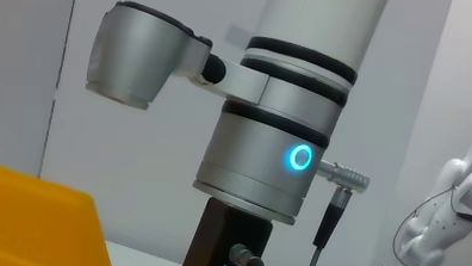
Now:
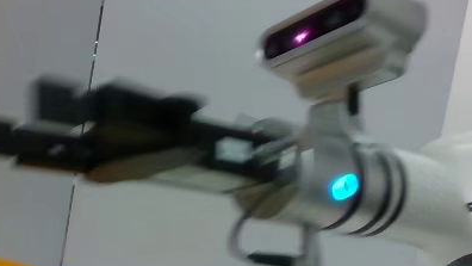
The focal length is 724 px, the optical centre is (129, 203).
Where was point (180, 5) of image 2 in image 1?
out of view
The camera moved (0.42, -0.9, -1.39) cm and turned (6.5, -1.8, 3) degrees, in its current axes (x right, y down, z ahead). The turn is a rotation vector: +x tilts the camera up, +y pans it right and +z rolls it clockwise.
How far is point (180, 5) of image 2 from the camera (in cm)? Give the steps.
Match in image 1: out of view, so can't triangulate
Depth ≈ 86.7 cm
